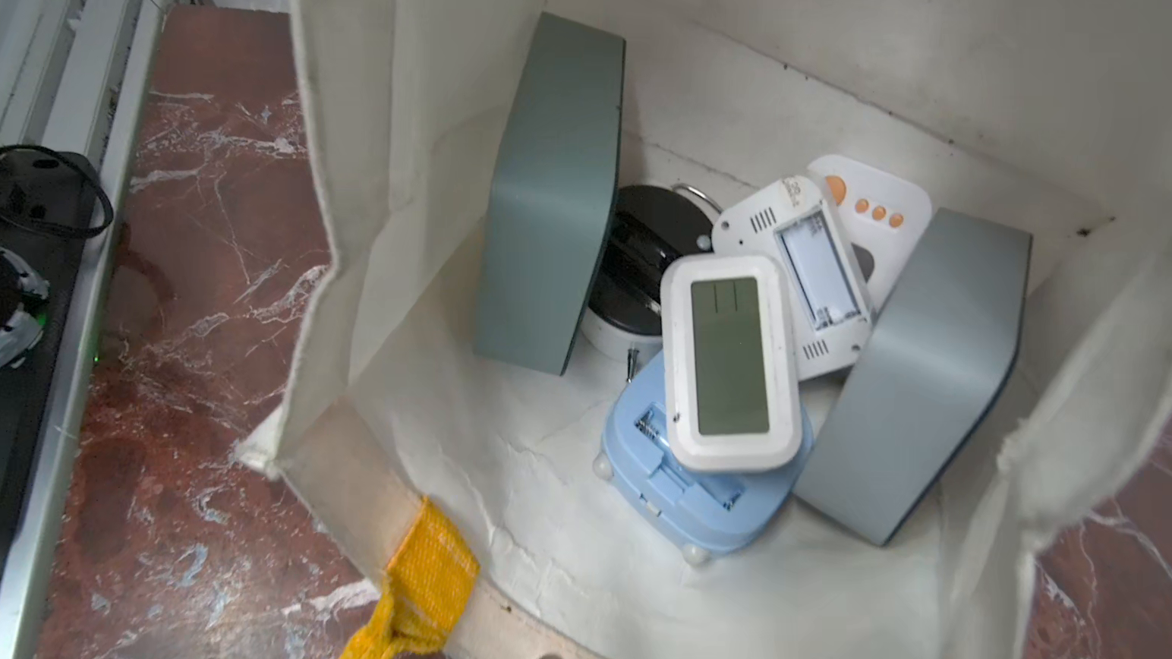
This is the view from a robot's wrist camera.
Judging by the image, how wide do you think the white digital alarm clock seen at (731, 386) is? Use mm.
The white digital alarm clock seen at (731, 386): about 53 mm.
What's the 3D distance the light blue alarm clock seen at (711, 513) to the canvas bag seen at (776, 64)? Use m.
Estimated: 0.193 m.
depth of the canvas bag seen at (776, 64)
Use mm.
That's 234 mm.
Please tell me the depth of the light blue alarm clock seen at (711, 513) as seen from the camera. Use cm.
It's about 22.5 cm away.
